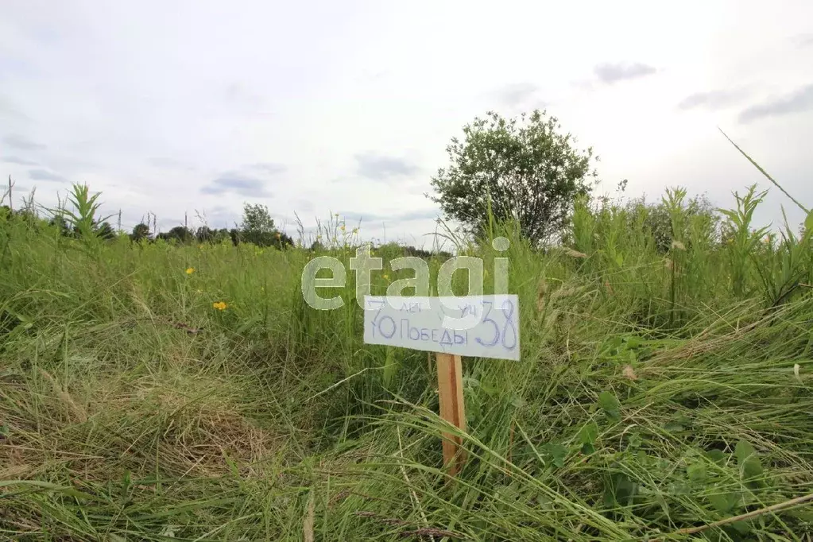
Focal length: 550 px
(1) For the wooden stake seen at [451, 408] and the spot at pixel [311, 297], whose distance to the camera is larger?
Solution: The spot at pixel [311, 297].
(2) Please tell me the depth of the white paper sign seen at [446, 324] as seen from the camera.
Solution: 111 cm.
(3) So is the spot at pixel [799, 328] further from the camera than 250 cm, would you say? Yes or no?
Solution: No.
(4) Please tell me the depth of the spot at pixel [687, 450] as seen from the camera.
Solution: 102 cm.
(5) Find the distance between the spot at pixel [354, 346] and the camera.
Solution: 148 cm.
